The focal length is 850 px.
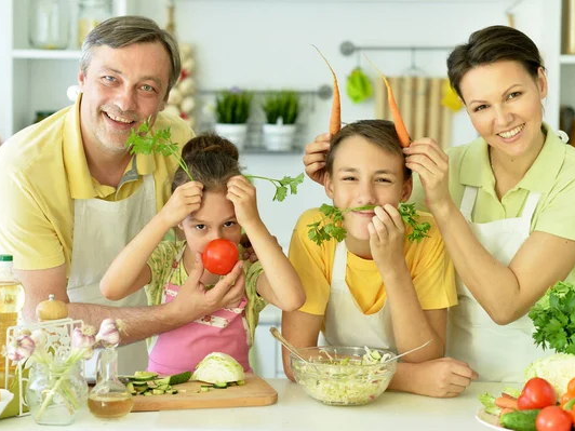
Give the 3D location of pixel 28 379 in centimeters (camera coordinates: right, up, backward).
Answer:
(-53, -34, -174)

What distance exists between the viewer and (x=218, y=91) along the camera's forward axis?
4.41m

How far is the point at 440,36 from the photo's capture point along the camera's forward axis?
14.4 ft

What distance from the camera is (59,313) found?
6.00ft

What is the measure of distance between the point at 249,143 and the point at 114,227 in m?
1.99

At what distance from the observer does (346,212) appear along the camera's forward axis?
2.14m

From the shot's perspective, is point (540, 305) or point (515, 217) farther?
point (515, 217)

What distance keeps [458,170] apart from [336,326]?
1.98ft

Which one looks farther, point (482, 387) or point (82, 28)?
point (82, 28)

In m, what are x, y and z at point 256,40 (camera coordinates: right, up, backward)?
(-0.16, 0.91, -4.41)

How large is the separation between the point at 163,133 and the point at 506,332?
108 centimetres

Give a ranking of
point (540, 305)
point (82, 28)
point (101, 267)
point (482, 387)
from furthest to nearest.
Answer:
1. point (82, 28)
2. point (101, 267)
3. point (482, 387)
4. point (540, 305)

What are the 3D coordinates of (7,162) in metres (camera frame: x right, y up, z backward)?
(-0.76, 0.14, -2.29)

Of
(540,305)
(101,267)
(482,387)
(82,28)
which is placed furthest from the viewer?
(82,28)

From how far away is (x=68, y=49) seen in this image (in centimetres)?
408

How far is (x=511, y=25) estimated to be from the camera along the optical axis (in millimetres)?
4357

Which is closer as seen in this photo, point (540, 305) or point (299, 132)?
point (540, 305)

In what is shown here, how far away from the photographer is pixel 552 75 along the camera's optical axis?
3.86 metres

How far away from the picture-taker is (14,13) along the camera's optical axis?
3971mm

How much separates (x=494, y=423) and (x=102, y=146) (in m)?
1.35

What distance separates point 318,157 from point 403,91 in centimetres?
212

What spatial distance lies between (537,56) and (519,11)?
6.99ft

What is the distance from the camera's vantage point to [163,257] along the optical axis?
2.42 m
